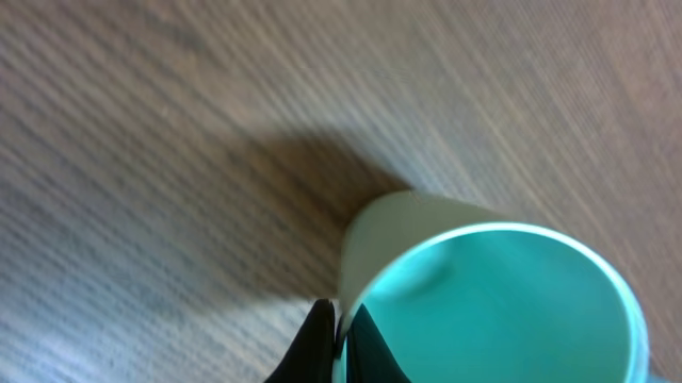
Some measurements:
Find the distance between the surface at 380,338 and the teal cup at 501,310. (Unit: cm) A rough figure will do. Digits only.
8
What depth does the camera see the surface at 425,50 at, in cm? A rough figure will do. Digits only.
16
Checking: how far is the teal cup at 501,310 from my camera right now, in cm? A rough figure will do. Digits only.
13
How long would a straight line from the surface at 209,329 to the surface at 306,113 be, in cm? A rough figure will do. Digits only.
10
